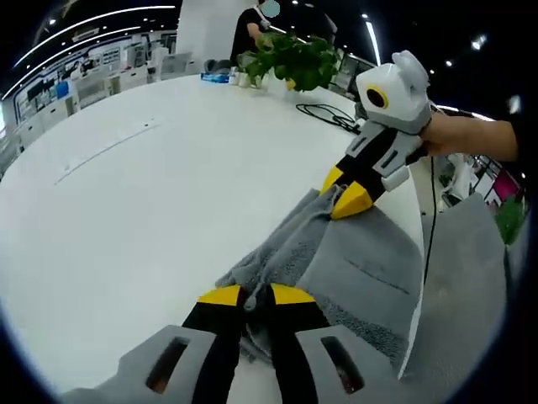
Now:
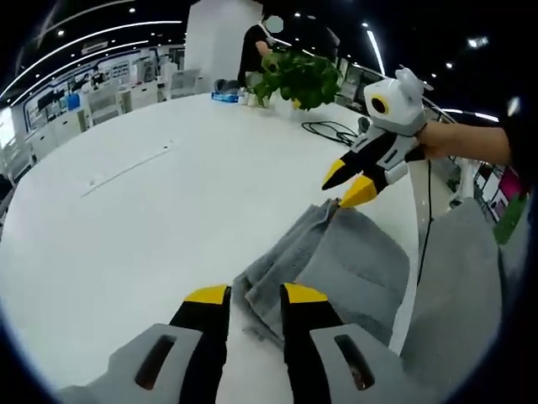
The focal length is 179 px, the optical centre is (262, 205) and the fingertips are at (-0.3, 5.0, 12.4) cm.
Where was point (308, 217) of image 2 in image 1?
[307, 205]
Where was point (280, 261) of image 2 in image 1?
[274, 259]
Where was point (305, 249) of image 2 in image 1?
[306, 244]
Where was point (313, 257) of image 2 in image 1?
[317, 251]
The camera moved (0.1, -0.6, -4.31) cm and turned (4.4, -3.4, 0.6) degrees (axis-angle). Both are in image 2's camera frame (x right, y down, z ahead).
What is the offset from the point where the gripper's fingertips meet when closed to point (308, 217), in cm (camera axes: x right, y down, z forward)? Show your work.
In image 1: (307, 205)
Lens distortion: small
Without the rotation = (307, 205) rotated by (-4.4, 3.4, -0.6) degrees = (319, 218)
Parallax in x = 319 - 308 = 11 px
Pixels from centre = 319 - 262 = 57 px
Depth = (focal length * move right - pixels from centre * move ahead) / parallax = (179 * 0.1 - 57 * (-4.31)) / 11 = (17.9 - (-245.67)) / 11 = 263.57 / 11 = 24.0 cm
Right of the camera = (x - centre x) * depth / focal length = (308 - 262) * 24.0 / 179 = 6.2 cm
Down from the camera = (y - centre y) * depth / focal length = (217 - 205) * 24.0 / 179 = 1.6 cm
Offset = (right, down, depth) - fingertips = (6.2, 1.6, 24.0) - (-0.3, 5.0, 12.4) = (6.5, -3.4, 11.6) cm
Is that point where the fingertips would close? no
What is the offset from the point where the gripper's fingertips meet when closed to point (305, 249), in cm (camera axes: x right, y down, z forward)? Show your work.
In image 1: (306, 244)
Lens distortion: small
Without the rotation = (306, 244) rotated by (-4.4, 3.4, -0.6) degrees = (319, 259)
Parallax in x = 319 - 305 = 14 px
Pixels from centre = 319 - 262 = 57 px
Depth = (focal length * move right - pixels from centre * move ahead) / parallax = (179 * 0.1 - 57 * (-4.31)) / 14 = (17.9 - (-245.67)) / 14 = 263.57 / 14 = 18.8 cm
Right of the camera ≈ 4.7 cm
Down from the camera ≈ 4.9 cm
Offset = (right, down, depth) - fingertips = (4.7, 4.9, 18.8) - (-0.3, 5.0, 12.4) = (5.0, -0.1, 6.4) cm
Is that point where the fingertips would close? no
